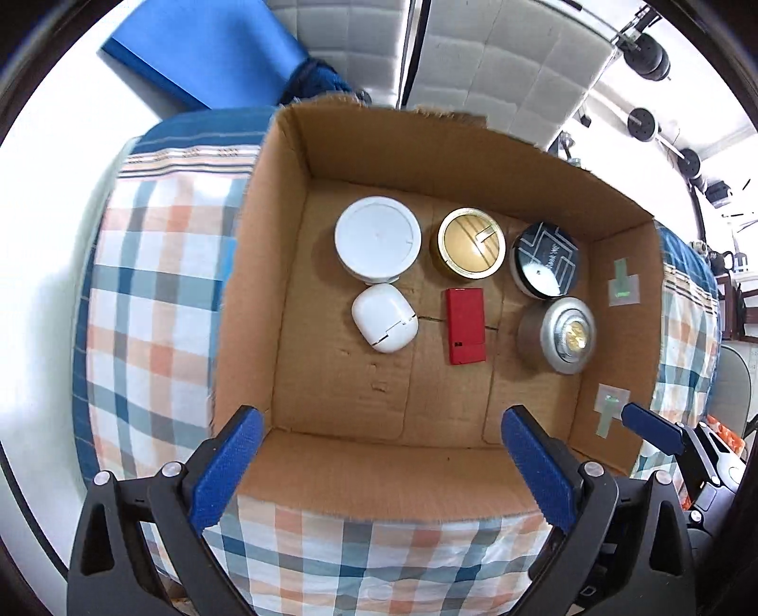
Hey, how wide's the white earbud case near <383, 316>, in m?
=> About 0.044 m across.
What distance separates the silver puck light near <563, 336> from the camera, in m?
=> Somewhere near 0.200 m.
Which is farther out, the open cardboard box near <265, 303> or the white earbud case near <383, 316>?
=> The white earbud case is farther.
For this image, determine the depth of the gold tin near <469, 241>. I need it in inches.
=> Estimated at 8.9 in.
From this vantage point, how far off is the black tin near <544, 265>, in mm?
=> Its depth is about 227 mm.
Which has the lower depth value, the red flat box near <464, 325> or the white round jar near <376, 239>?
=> Should be the white round jar.
